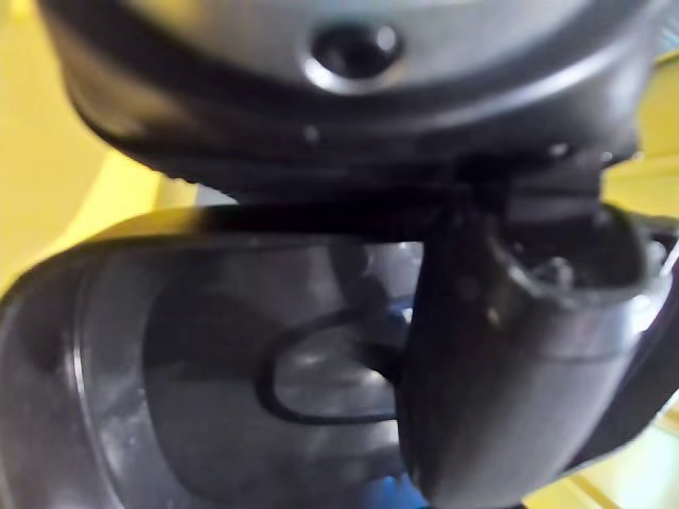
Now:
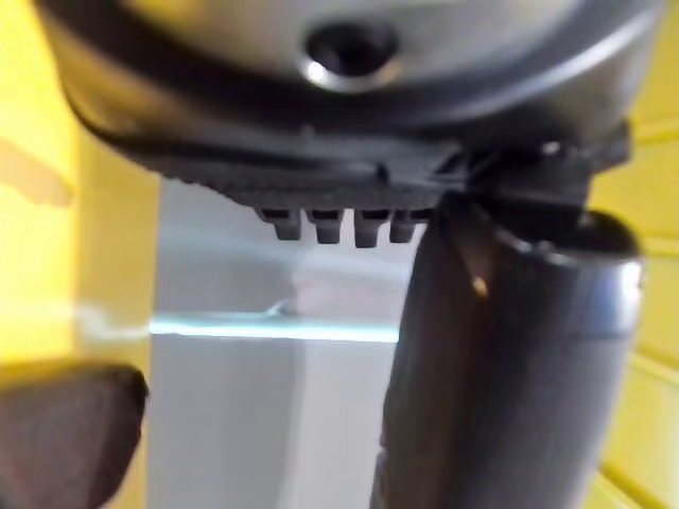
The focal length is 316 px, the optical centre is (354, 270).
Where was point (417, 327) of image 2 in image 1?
on the gripper
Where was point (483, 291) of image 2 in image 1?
on the gripper
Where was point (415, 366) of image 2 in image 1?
on the gripper
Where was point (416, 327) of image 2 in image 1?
on the gripper
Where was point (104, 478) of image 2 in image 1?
out of view
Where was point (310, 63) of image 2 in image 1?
moved
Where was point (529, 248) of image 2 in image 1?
on the gripper
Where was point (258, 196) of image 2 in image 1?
on the gripper
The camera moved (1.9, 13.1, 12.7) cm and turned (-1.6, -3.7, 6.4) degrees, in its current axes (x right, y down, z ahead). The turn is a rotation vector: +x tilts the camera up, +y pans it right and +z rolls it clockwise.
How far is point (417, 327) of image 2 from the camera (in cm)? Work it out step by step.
Same point in image 1: it moves with the camera, so can't triangulate
Depth by eye ≈ 6.2 cm
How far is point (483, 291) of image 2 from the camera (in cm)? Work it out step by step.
Same point in image 1: it moves with the camera, so can't triangulate
Depth by eye ≈ 4.7 cm
